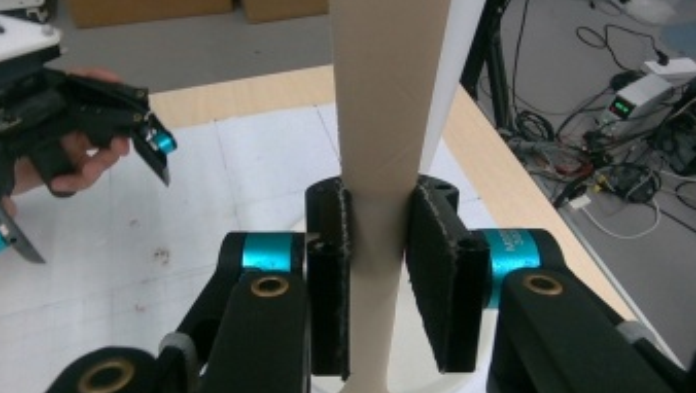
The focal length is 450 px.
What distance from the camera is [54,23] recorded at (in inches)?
67.69

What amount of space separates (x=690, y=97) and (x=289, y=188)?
1446 mm

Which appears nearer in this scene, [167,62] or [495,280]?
[495,280]

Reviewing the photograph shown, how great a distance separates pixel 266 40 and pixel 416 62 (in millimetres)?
1811

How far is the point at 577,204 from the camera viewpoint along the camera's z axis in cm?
136.8

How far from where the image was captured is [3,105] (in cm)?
27.4

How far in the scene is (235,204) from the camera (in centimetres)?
46.9

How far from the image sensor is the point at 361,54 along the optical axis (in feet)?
0.242

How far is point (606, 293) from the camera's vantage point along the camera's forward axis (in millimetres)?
455

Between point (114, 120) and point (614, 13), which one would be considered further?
point (614, 13)

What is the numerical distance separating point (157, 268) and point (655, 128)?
161.7cm

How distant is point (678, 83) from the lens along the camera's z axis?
5.489 feet

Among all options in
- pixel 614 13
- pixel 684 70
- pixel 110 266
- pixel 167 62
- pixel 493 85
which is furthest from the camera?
pixel 614 13

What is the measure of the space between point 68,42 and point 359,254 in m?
1.985

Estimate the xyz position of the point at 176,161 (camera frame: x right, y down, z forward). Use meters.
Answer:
(-0.195, -0.040, 0.501)

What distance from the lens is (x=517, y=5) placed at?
210.1 centimetres

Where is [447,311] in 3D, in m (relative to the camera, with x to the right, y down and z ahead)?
(0.017, 0.020, 0.077)

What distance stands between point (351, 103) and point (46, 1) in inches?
84.26

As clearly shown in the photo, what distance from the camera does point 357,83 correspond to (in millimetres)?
77

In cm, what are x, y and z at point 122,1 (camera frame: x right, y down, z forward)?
(-85.8, -74.5, 166.3)

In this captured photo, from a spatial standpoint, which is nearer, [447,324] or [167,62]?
[447,324]

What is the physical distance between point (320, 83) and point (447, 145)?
20.2 centimetres

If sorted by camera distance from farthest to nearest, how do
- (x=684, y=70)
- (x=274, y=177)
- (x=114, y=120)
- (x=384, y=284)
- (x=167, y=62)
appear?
(x=684, y=70), (x=167, y=62), (x=274, y=177), (x=114, y=120), (x=384, y=284)
